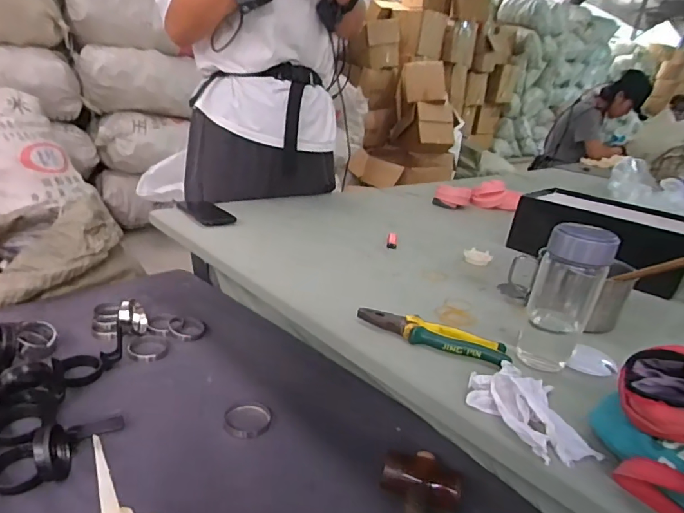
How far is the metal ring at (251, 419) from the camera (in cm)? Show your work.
Edge pixels: (223, 420), (272, 420)
Real size across the view ≈ 7.7 cm
Size in the image = 272 − 223 = 49 px
Focal length ≈ 460 px
Distance from the camera = focal length × real size ÷ size in the image = 460 × 7.7 ÷ 49 = 72.3 cm
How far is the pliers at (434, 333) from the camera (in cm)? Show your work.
Edge pixels: (356, 312), (511, 359)
Real size across the view ≈ 21.9 cm
Size in the image = √((511 − 356)² + (359 − 312)²) = 162 px
Distance from the camera = focal length × real size ÷ size in the image = 460 × 21.9 ÷ 162 = 62.2 cm
